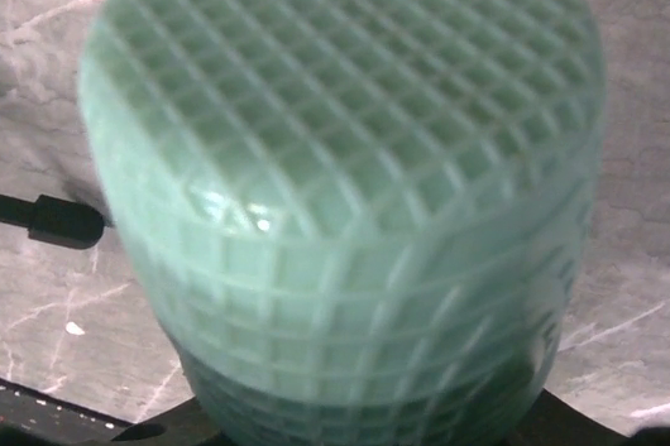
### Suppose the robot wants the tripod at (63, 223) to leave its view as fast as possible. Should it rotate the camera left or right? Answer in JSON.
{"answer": "right"}

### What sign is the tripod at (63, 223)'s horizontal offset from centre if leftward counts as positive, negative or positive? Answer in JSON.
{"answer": "positive"}

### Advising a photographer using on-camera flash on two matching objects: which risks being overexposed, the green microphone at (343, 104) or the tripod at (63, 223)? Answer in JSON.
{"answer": "the green microphone"}

